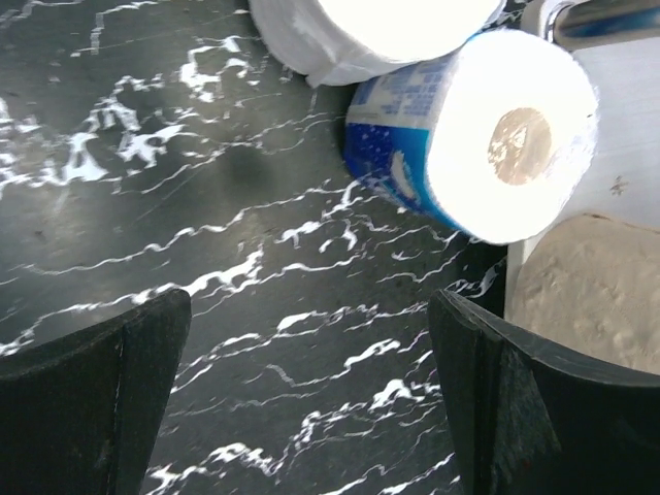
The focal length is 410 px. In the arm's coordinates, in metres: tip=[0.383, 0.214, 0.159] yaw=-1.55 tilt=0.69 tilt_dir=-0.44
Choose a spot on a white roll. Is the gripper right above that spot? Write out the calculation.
White roll: pixel (475, 138)
Where the gripper would land: (241, 222)
Offset right in the picture ≈ 0.096 m
Offset up in the picture ≈ 0.056 m
Picture right, in the arm's axes = (cos(yaw), sin(yaw)) = (cos(-1.55), sin(-1.55)) = (0.021, -1.000)
Picture up, in the arm's axes = (-sin(yaw), cos(yaw)) = (1.000, 0.021)
Move = offset right × picture right + offset up × picture up = 0.096 × (0.021, -1.000) + 0.056 × (1.000, 0.021) = (0.058, -0.095) m
Target = tip + move = (0.383, 0.214) + (0.058, -0.095) = (0.441, 0.119) m
Distance to move = √(0.058² + (-0.095)²) = 0.111 m
Lined up (within 0.02 m)? 0.111 ≥ 0.02, so no
